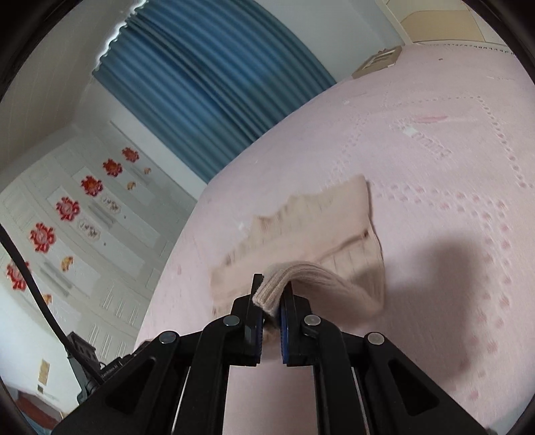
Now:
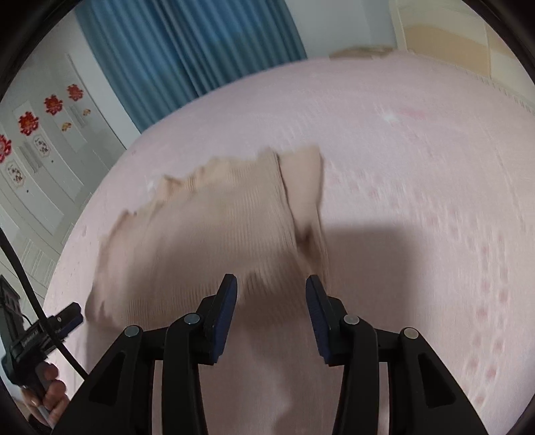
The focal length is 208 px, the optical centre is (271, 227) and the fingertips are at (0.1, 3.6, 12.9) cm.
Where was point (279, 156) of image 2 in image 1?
[339, 186]
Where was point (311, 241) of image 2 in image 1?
[368, 245]
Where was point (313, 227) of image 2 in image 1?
[369, 234]
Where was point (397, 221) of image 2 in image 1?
[421, 213]
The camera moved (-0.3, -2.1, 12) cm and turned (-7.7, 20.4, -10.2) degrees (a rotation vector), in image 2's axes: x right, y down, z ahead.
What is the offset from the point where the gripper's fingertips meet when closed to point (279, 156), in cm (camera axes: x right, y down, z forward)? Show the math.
Match in image 1: (339, 186)
Lens distortion: small
Corrected for the turn = (339, 186) rotated by (7.7, -20.4, 10.2) degrees = (272, 165)
Disparity in y = 165 - 156 = 9 px, too small to triangulate
Depth by eye: about 29.2 cm
Right of the camera: about 1.2 cm
Down from the camera: about -10.5 cm
From the fingertips = (right, down, depth) - fingertips = (1.2, -10.5, 29.2) - (0.1, 3.6, 12.9) = (1.1, -14.1, 16.3) cm
If I closed now, would that point be between the fingertips? no
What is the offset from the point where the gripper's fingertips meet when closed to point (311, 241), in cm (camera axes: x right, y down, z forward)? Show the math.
Match in image 1: (368, 245)
Lens distortion: too large to triangulate
Depth by eye: about 18.9 cm
Right of the camera = (x - centre x) * depth / focal length = (311 - 271) * 18.9 / 208 = 3.6 cm
Down from the camera = (y - centre y) * depth / focal length = (241 - 227) * 18.9 / 208 = 1.3 cm
From the fingertips = (right, down, depth) - fingertips = (3.6, 1.3, 18.9) - (0.1, 3.6, 12.9) = (3.5, -2.3, 6.0) cm
If I closed now, would that point be between the fingertips? no
